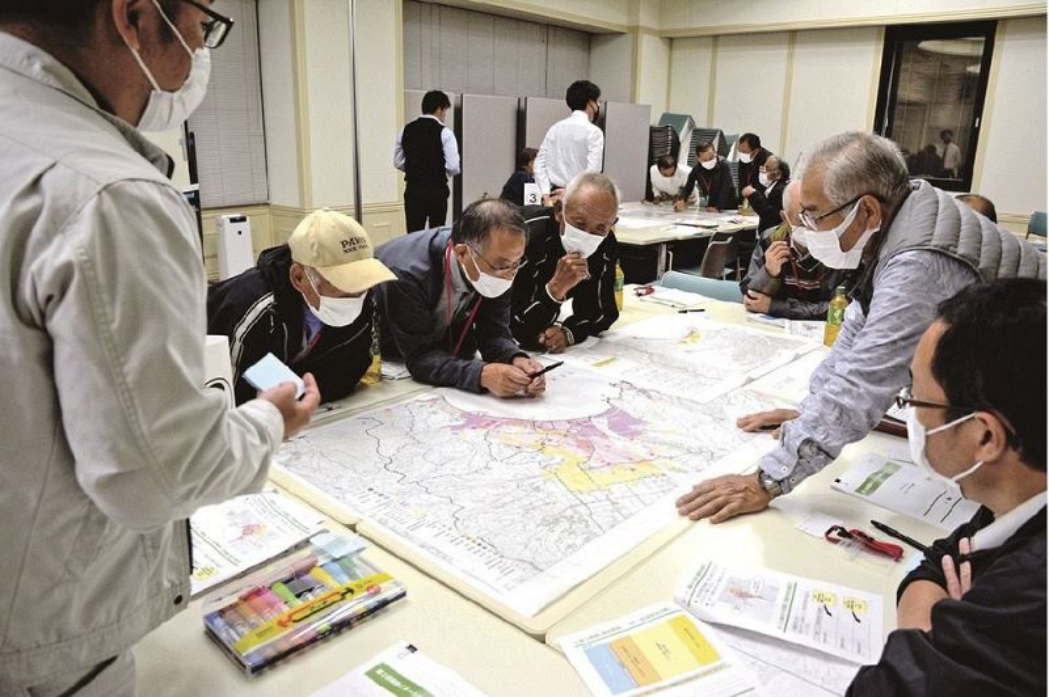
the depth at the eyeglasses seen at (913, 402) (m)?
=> 1.399 m
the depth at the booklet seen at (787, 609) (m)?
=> 1.496 m
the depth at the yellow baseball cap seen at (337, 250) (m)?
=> 2.077 m
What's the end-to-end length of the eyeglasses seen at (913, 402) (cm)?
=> 17.8 cm
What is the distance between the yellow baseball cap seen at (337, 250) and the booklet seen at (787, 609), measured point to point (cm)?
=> 109.8 cm
